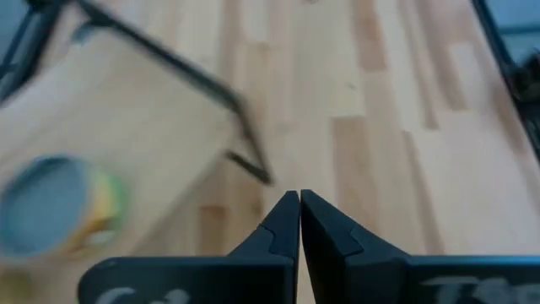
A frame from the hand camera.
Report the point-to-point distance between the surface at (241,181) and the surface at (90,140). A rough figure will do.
173 mm
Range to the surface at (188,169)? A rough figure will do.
197 mm
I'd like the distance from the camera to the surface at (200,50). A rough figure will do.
441 mm
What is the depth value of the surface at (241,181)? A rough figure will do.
346 mm
